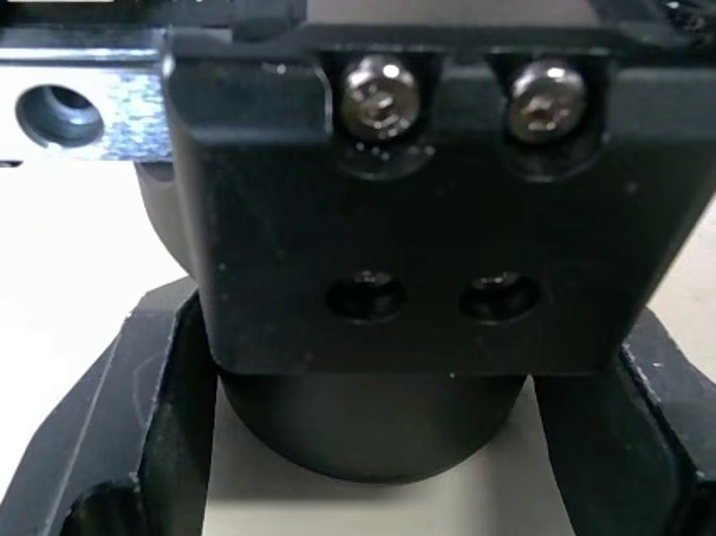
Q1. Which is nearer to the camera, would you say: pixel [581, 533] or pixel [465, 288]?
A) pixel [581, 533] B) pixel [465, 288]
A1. B) pixel [465, 288]

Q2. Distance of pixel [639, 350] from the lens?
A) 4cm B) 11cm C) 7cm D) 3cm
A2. C) 7cm

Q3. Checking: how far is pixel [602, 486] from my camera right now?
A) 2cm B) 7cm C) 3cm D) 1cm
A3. B) 7cm

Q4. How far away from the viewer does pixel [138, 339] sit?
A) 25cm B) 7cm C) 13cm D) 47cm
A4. B) 7cm

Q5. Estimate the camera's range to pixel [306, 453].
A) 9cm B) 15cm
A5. A) 9cm

